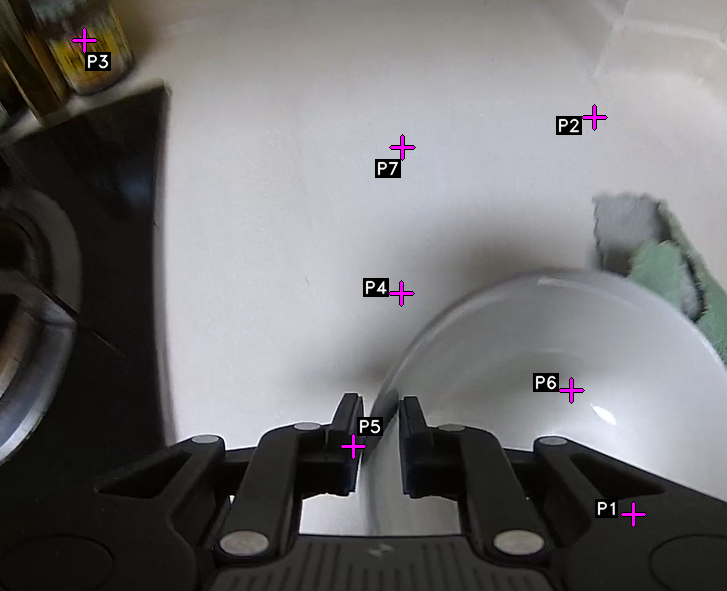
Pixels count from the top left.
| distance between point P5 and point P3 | 0.351 meters. |
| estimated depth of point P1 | 0.060 meters. |
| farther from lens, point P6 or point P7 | Point P7. |
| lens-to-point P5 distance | 0.103 meters. |
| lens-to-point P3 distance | 0.269 meters. |
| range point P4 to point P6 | 0.103 meters. |
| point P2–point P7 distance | 0.157 meters. |
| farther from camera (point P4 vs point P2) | Point P2. |
